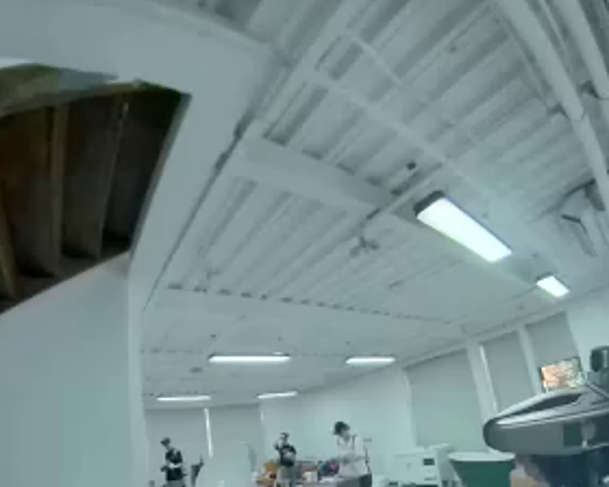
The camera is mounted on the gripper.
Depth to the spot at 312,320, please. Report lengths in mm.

3914mm.

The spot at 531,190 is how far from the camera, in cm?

I'd estimate 244.9cm.

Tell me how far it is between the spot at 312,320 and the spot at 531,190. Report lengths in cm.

It's about 259.6cm.

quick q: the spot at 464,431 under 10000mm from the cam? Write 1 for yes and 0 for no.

1

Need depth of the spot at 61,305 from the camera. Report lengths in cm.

Around 158.5cm.

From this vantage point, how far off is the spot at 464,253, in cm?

That's 276.5cm.

